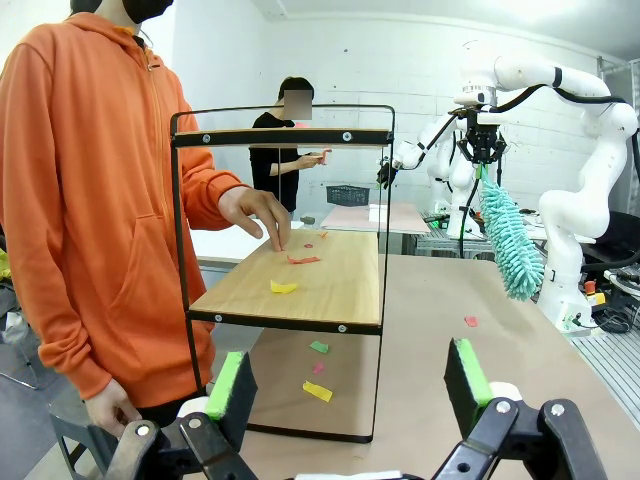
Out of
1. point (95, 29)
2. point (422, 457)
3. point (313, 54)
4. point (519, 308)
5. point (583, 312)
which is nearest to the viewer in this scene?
point (422, 457)

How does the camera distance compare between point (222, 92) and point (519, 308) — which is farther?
point (222, 92)

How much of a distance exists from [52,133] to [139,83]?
0.187 meters

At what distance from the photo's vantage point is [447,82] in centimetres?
327.5

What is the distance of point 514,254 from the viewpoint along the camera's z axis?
0.647m

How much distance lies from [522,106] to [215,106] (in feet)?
9.591

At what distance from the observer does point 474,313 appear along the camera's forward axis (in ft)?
2.349

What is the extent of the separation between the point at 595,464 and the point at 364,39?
3.842 m

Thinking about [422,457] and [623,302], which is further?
[623,302]

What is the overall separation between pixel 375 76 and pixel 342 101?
427 mm

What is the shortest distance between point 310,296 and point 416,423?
8.36 inches

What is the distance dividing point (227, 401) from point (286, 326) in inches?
9.66

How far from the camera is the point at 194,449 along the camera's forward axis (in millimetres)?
82

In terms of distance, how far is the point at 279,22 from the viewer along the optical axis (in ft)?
10.569

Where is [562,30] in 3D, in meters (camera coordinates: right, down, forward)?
(2.508, -2.227, 2.666)

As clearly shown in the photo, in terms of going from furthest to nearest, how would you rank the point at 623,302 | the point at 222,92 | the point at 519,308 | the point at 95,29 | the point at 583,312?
the point at 222,92 → the point at 623,302 → the point at 583,312 → the point at 519,308 → the point at 95,29

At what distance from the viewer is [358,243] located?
62.8 centimetres

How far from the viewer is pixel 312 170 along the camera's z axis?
3584mm

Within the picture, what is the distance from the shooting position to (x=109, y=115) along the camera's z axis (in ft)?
1.348

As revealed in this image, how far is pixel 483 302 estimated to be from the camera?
2.514 feet

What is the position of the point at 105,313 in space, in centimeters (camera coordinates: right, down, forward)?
(-29.6, 9.4, 43.3)

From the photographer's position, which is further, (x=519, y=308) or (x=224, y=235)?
(x=224, y=235)

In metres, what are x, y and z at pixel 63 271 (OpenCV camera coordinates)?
(-0.345, 0.035, 0.401)
